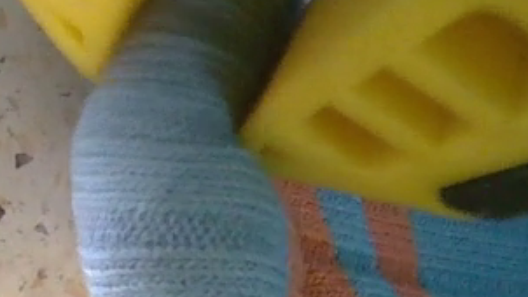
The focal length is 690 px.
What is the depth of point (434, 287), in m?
0.122
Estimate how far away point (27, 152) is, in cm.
10.3
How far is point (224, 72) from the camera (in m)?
0.076
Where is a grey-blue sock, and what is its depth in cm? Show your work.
Position in the image: (177, 224)
Opposite edges: (74, 215), (287, 226)
Apparent span = √((287 - 74)² + (226 - 215)²) = 213 px
Real span ≈ 2.5 cm
Depth = focal length · real span / apparent span = 690 · 2.5 / 213 = 8.1 cm
